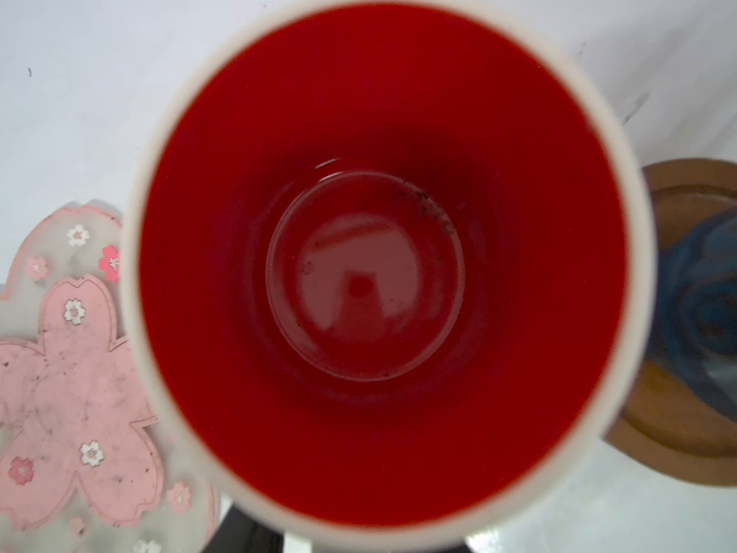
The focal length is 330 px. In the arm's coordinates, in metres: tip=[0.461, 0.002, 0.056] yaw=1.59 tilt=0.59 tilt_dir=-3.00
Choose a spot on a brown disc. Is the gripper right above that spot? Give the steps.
Brown disc: pixel (693, 432)
Going straight down, the gripper lands at: (336, 406)
Offset right in the picture ≈ 0.128 m
Offset up in the picture ≈ -0.003 m
Picture right, in the arm's axes = (cos(yaw), sin(yaw)) = (cos(1.59), sin(1.59)) = (-0.019, 1.000)
Picture up, in the arm's axes = (-sin(yaw), cos(yaw)) = (-1.000, -0.019)
Move = offset right × picture right + offset up × picture up = 0.128 × (-0.019, 1.000) + (-0.003) × (-1.000, -0.019) = (0.001, 0.128) m
Goal = tip + move = (0.461, 0.002) + (0.001, 0.128) = (0.462, 0.130) m
Length of the move = √(0.001² + 0.128²) = 0.128 m
Lined up (within 0.02 m)? 0.128 ≥ 0.02, so no
